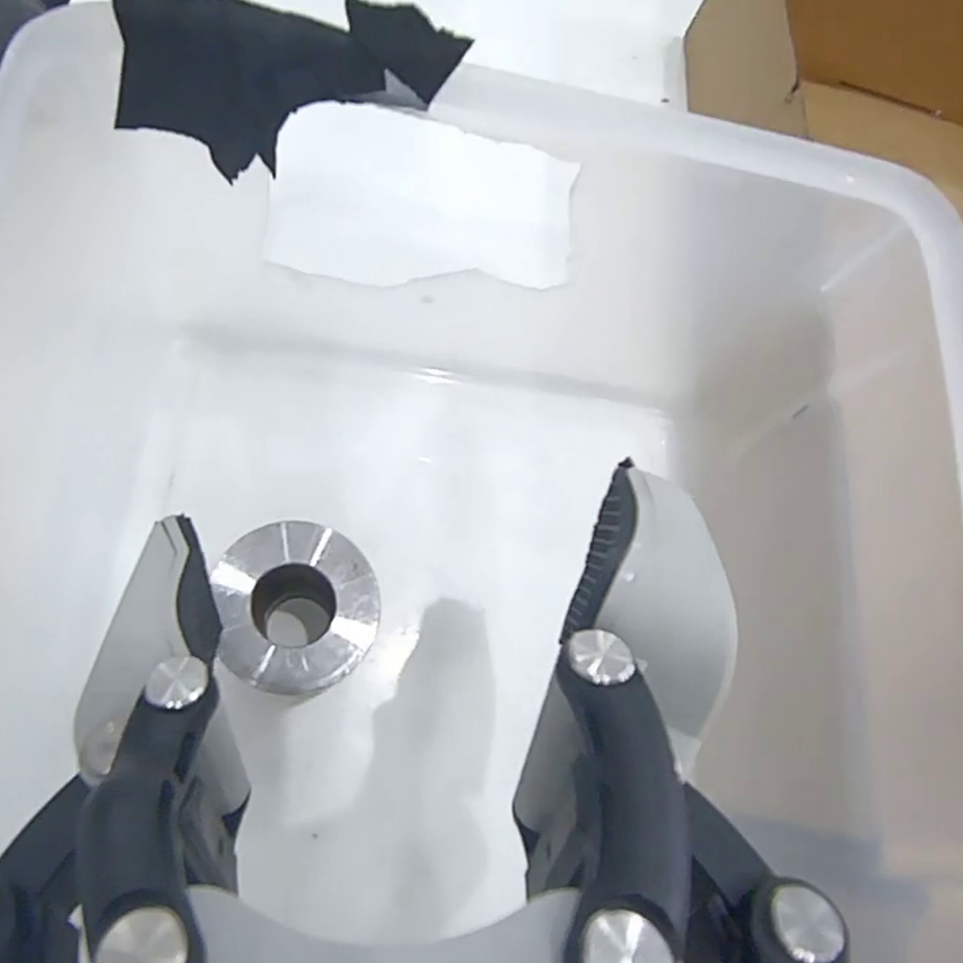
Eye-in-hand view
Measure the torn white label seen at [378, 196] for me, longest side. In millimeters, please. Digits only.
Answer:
70
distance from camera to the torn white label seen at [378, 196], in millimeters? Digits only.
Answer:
150
